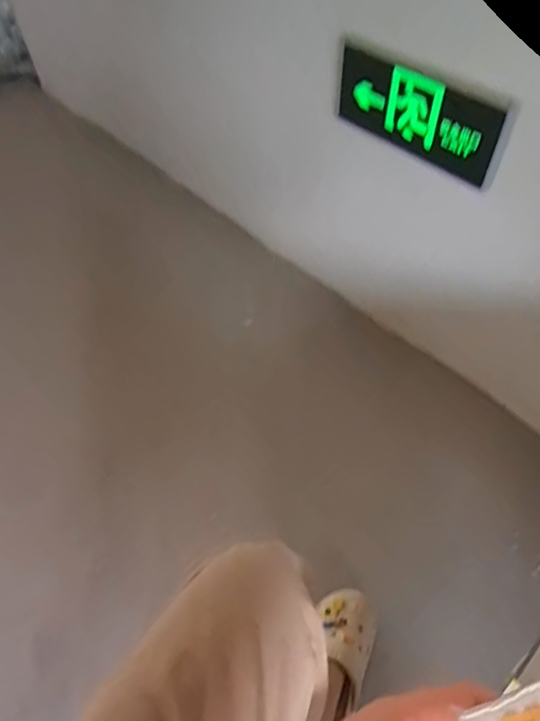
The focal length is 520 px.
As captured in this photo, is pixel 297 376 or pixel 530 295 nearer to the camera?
pixel 530 295

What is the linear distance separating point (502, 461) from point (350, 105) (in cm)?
78.9

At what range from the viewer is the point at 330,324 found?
1.26m

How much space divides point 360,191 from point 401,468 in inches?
24.82

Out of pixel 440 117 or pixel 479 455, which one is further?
pixel 479 455

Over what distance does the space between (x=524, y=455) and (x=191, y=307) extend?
0.82 metres

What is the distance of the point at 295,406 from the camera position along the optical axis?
1333mm

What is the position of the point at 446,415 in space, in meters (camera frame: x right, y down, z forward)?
(0.405, 0.126, 1.198)

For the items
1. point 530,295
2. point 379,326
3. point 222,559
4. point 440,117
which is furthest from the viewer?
point 379,326

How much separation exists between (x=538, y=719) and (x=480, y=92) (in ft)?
2.62

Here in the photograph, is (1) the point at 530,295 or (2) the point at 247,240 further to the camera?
(2) the point at 247,240

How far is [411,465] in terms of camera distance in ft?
3.98

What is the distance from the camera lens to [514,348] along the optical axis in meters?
1.12

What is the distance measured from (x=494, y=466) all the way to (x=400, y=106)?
75.6 cm

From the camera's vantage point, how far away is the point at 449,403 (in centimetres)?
119.6

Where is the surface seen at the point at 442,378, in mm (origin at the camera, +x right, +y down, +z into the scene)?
(394, 40, 1194)

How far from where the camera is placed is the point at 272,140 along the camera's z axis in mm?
1066

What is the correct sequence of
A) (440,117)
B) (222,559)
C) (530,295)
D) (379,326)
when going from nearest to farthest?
(222,559) → (440,117) → (530,295) → (379,326)

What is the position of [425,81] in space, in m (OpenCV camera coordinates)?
(0.246, -0.440, 0.825)

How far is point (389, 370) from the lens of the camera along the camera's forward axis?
1243 mm

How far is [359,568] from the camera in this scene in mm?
1148

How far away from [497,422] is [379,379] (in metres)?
0.28

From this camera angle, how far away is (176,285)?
123.8cm
